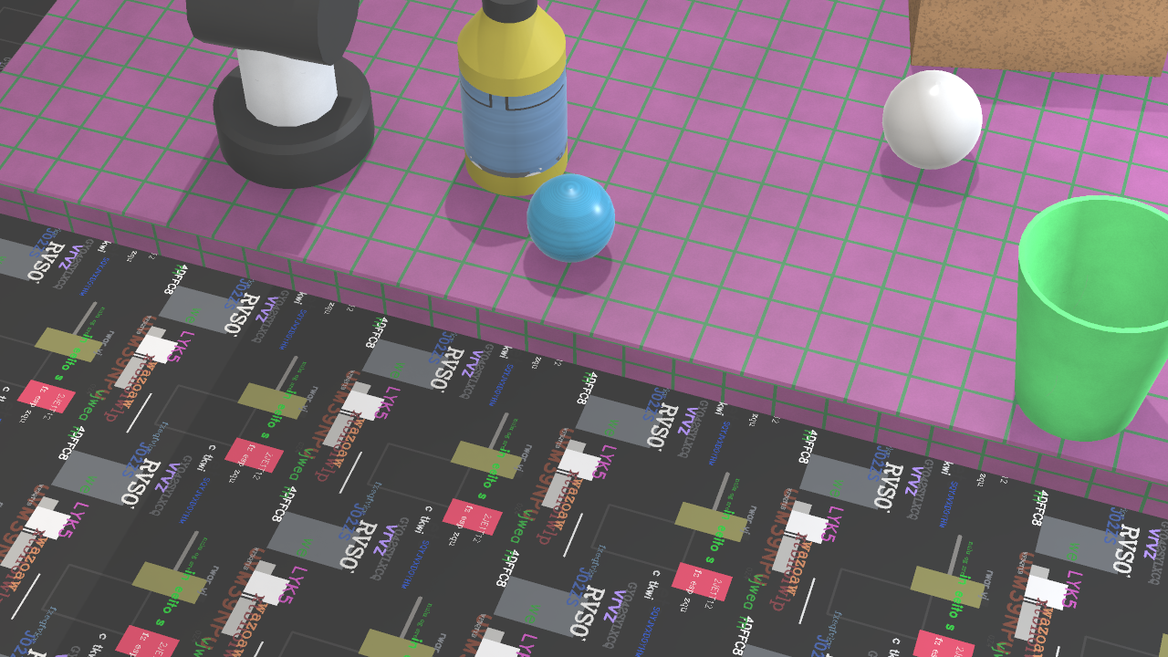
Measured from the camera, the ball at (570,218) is 43.7 inches away.
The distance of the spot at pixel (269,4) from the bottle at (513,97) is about 5.5 inches.
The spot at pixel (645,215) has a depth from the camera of 46.1 inches.
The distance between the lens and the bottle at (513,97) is 44.2 inches.
